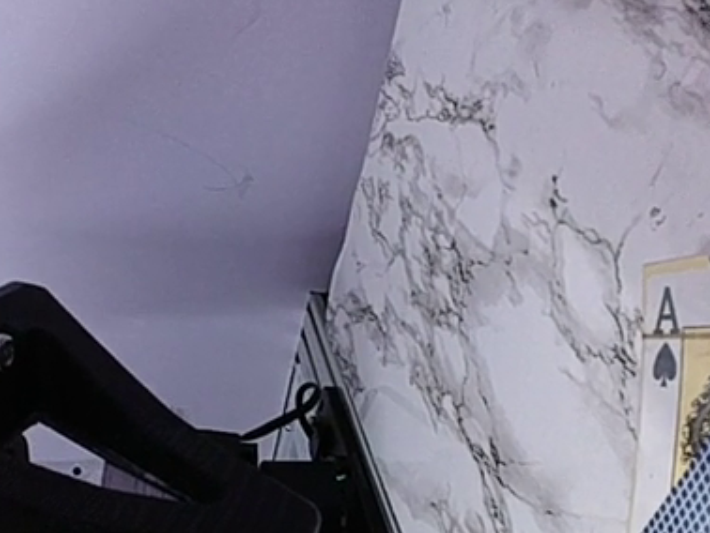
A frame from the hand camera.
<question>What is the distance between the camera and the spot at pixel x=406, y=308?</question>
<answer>394 millimetres.</answer>
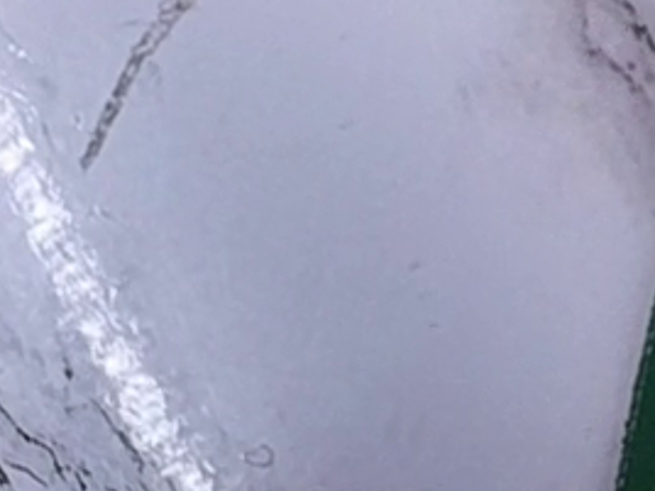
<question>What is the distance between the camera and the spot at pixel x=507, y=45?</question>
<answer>92 millimetres.</answer>
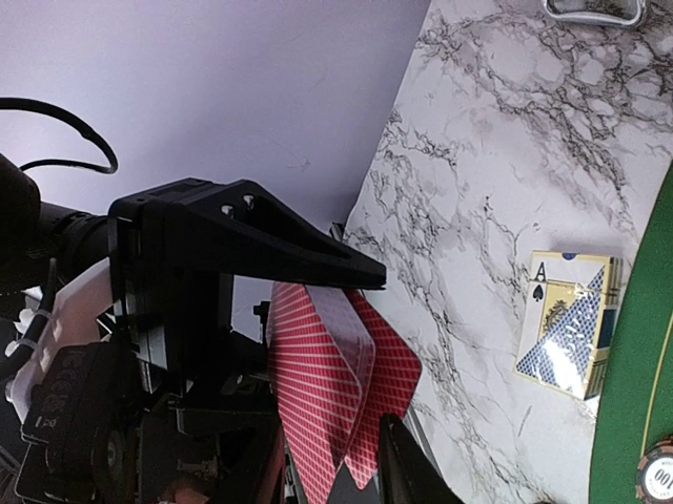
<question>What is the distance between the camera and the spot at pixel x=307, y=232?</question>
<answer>149 millimetres.</answer>
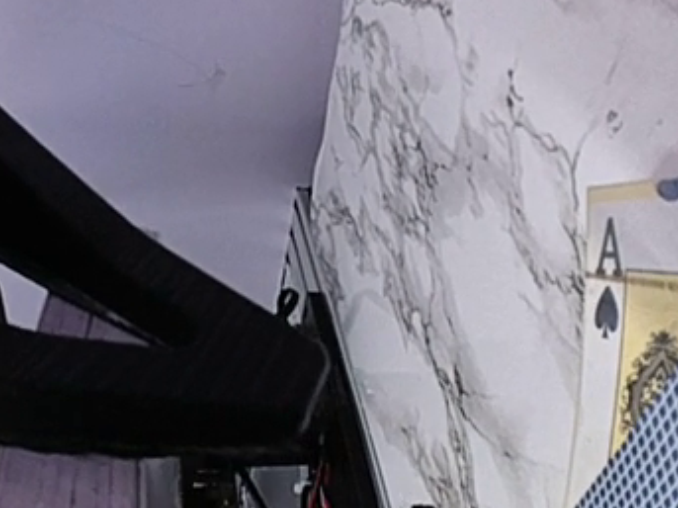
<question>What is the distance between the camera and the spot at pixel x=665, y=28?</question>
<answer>154 millimetres.</answer>
